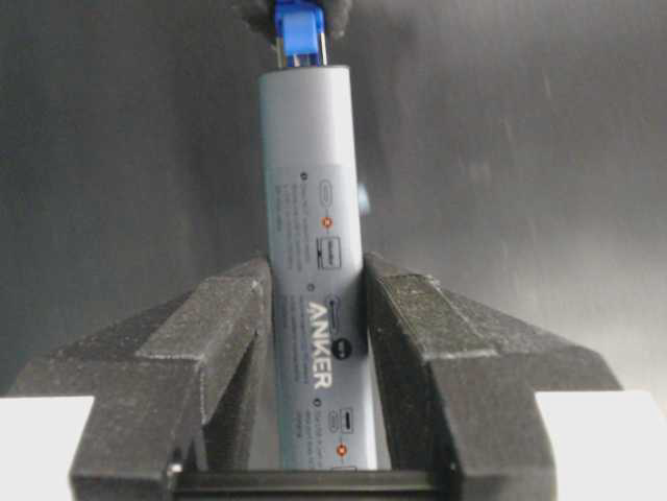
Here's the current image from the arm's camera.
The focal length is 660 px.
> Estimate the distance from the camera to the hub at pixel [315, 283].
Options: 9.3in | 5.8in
5.8in
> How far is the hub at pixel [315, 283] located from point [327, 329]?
0.4in
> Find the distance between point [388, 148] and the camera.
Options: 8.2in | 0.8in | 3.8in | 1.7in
8.2in
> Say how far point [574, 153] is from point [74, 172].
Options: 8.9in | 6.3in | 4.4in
6.3in
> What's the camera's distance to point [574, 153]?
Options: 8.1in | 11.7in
8.1in
